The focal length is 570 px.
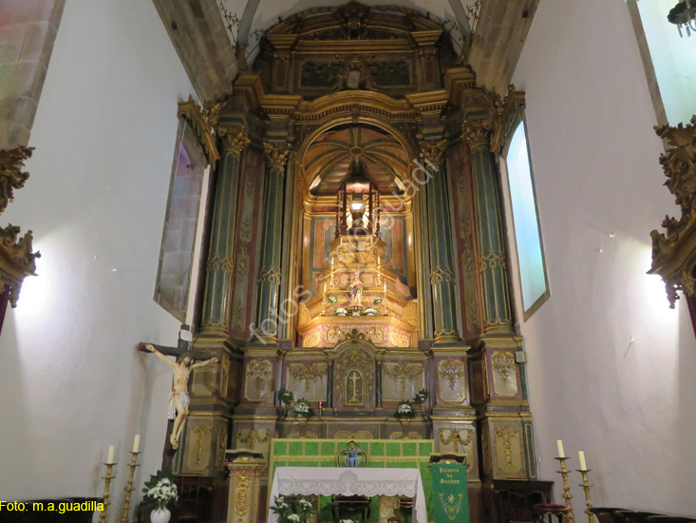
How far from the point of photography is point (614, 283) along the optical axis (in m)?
5.82

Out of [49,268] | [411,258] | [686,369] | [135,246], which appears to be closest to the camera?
[686,369]

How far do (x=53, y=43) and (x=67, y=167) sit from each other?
1219 millimetres

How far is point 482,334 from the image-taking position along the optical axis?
32.4 feet

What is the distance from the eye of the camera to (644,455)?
521cm

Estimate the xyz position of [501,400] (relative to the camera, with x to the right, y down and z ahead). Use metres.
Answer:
(2.51, 2.27, 9.26)

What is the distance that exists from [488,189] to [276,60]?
6036 millimetres

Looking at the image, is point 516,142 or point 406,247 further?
point 406,247

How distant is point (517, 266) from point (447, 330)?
5.88 ft

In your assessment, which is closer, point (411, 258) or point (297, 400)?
point (297, 400)

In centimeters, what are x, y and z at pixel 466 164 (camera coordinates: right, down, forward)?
(243, -199, 1158)

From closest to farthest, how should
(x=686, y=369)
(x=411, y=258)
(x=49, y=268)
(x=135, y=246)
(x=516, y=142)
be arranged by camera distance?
(x=686, y=369), (x=49, y=268), (x=135, y=246), (x=516, y=142), (x=411, y=258)

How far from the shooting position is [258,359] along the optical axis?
34.0 ft

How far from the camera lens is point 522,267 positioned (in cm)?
964

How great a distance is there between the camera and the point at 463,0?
38.8 feet

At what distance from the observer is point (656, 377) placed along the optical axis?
5027mm

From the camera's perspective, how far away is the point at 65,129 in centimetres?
577

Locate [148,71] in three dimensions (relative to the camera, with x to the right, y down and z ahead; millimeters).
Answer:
(-2882, -2738, 8168)

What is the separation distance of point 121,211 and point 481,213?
6.45 metres

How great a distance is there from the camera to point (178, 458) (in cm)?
893

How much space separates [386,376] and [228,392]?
287 cm

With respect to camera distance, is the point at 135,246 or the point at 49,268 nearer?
the point at 49,268

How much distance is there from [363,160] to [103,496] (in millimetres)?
11705
